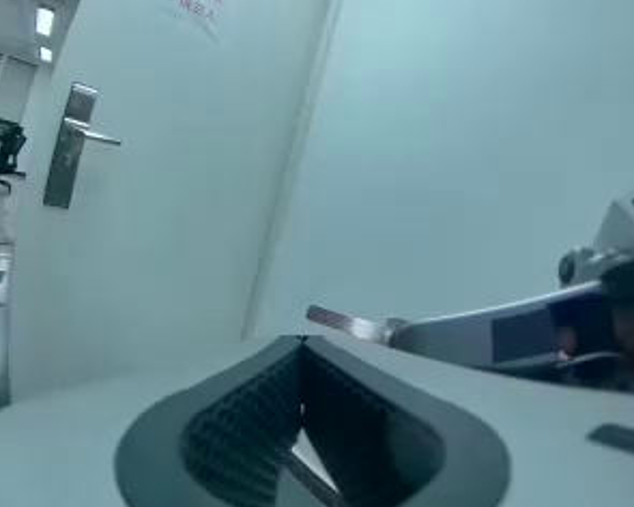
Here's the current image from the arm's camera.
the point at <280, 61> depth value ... 1.081 meters
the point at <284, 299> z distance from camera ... 1.287 meters
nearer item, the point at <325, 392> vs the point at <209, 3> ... the point at <325, 392>
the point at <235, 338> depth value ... 1.402 meters
